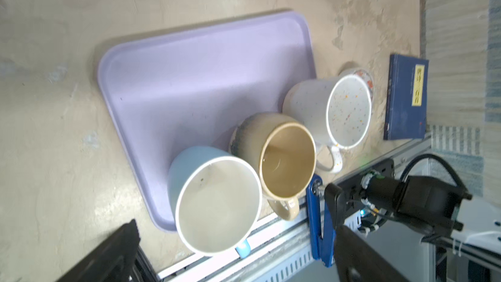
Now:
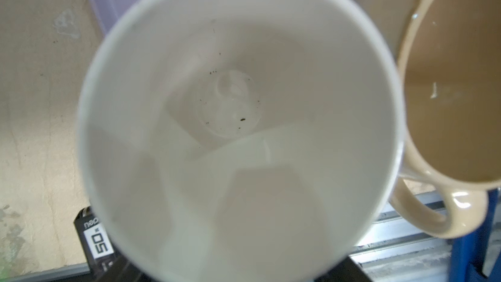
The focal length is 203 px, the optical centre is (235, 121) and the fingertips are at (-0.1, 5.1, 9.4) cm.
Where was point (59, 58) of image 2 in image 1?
[83, 160]
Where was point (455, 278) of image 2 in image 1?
[313, 245]
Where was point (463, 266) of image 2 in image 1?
[315, 236]
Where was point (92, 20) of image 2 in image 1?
[109, 136]
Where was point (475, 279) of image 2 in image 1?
[320, 242]
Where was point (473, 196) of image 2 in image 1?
[294, 202]
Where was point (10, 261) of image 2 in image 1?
out of view
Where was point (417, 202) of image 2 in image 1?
[281, 205]
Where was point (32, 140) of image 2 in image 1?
[52, 219]
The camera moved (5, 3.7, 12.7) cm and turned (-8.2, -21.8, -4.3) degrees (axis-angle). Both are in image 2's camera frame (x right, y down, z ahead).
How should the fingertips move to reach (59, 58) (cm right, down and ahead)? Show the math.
In image 1: (83, 160)
Lens distortion: small
Corrected for the turn = (83, 160) rotated by (8.2, 21.8, 4.3) degrees = (181, 119)
Parallax in x = 181 - 59 = 122 px
Pixels from centre = 181 - 235 = -54 px
Depth = (focal length · move right - pixels from centre · move ahead) / parallax = (203 · 5 - (-54) · 12.7) / 122 = (1015 - (-685.8)) / 122 = 1700.8 / 122 = 13.9 cm
Right of the camera ≈ -12.0 cm
Down from the camera ≈ -4.1 cm
Offset = (right, down, depth) - fingertips = (-12.0, -4.1, 13.9) - (-0.1, 5.1, 9.4) = (-11.9, -9.2, 4.5) cm
Between the fingers? no
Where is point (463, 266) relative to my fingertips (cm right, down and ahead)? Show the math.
In image 1: (315, 236)
Lens distortion: small
Corrected for the turn = (315, 236) rotated by (8.2, 21.8, 4.3) degrees = (403, 233)
Parallax in x = 403 - 463 = -60 px
Pixels from centre = 403 - 235 = 168 px
Depth = (focal length · move right - pixels from centre · move ahead) / parallax = (203 · 5 - 168 · 12.7) / (-60) = (1015 - 2133.6) / (-60) = -1118.6 / (-60) = 18.6 cm
Right of the camera ≈ 21.0 cm
Down from the camera ≈ 12.5 cm
Offset = (right, down, depth) - fingertips = (21.0, 12.5, 18.6) - (-0.1, 5.1, 9.4) = (21.1, 7.4, 9.2) cm
Between the fingers? no
